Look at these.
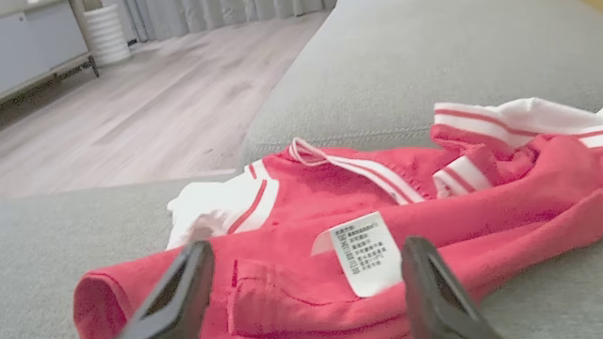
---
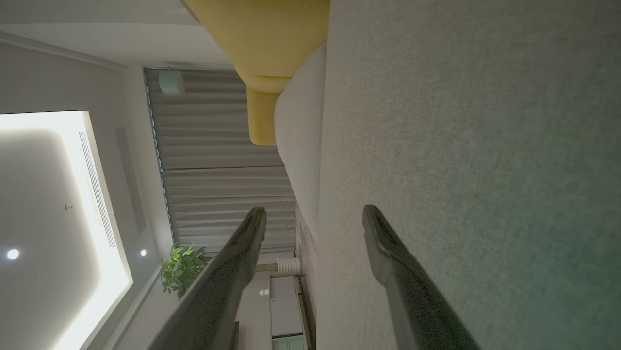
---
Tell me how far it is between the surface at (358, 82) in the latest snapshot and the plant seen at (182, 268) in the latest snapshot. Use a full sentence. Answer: Measured point to point, the surface at (358, 82) in the latest snapshot and the plant seen at (182, 268) in the latest snapshot are 12.0ft apart.
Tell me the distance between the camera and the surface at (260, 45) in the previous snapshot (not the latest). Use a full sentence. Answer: In camera coordinates, the surface at (260, 45) in the previous snapshot (not the latest) has a depth of 9.2ft.
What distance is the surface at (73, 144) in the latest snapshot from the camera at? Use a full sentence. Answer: The surface at (73, 144) in the latest snapshot has a depth from the camera of 7.8ft.
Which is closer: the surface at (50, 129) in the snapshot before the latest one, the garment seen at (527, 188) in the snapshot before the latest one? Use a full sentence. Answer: The surface at (50, 129) in the snapshot before the latest one and the garment seen at (527, 188) in the snapshot before the latest one differ in depth, and the closer of them is the garment seen at (527, 188) in the snapshot before the latest one.
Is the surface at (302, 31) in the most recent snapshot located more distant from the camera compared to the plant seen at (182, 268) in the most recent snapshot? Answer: no
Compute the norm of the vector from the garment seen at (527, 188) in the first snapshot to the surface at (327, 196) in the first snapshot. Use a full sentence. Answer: Measured in 3D, the distance from the garment seen at (527, 188) in the first snapshot to the surface at (327, 196) in the first snapshot is 0.4ft.
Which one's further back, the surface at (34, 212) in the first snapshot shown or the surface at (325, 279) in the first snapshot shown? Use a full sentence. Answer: When the surface at (34, 212) in the first snapshot shown and the surface at (325, 279) in the first snapshot shown are compared by camera distance, the farther is the surface at (34, 212) in the first snapshot shown.
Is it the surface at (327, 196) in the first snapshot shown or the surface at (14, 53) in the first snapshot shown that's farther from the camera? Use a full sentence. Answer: From the camera's viewpoint, the farther of the surface at (327, 196) in the first snapshot shown and the surface at (14, 53) in the first snapshot shown is the surface at (14, 53) in the first snapshot shown.
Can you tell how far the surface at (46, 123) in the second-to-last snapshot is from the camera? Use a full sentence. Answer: The surface at (46, 123) in the second-to-last snapshot has a depth from the camera of 7.3ft.
